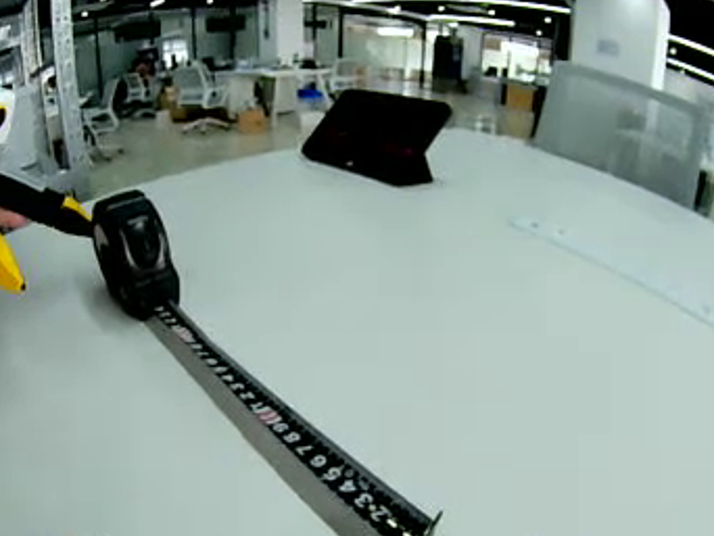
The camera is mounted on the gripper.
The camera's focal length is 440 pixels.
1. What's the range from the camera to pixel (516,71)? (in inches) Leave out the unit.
209.6
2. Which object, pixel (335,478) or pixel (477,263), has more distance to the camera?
pixel (477,263)
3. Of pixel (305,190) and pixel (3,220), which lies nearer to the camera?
pixel (3,220)
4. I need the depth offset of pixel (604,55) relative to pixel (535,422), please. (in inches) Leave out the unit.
161.8
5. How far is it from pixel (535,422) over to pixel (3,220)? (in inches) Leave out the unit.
16.7
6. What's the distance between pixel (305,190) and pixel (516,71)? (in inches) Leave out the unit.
231.3
